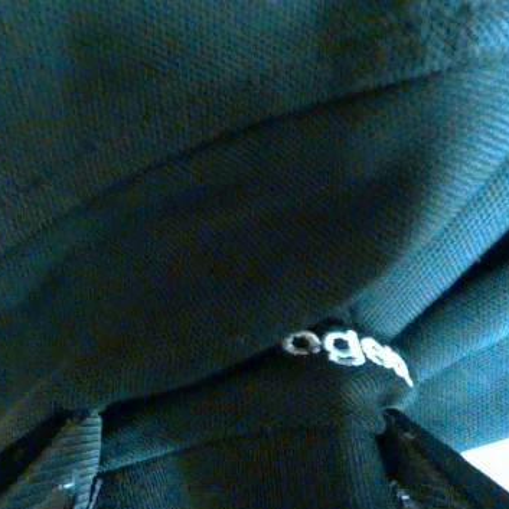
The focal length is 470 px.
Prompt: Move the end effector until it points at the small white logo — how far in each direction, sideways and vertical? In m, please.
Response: right: 0.020, up: 0.022

